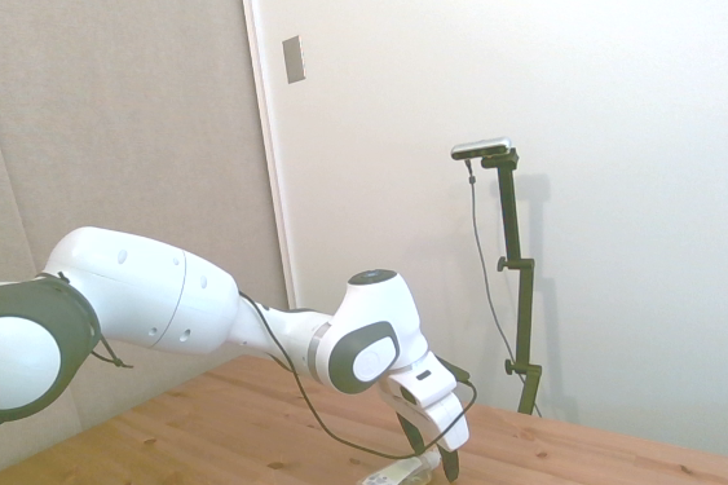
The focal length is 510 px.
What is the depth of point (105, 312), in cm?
46.2
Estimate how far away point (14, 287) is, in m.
0.395
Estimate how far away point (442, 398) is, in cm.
68.7
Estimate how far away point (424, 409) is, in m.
0.683
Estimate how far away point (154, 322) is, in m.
0.487
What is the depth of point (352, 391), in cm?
64.6
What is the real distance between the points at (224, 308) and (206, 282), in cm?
3.3
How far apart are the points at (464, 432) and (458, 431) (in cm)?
1.1
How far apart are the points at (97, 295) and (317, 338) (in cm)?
28.7
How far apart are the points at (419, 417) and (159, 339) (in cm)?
40.6
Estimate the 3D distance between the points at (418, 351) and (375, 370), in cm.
8.9
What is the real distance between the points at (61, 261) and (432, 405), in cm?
47.7
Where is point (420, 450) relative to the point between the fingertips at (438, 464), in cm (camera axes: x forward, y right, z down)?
3.2, -2.3, -1.3
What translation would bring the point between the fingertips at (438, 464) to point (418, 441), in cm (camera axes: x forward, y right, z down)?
2.6, -2.8, -3.0
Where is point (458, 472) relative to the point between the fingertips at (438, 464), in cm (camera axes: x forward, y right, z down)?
-4.8, 1.8, -0.4
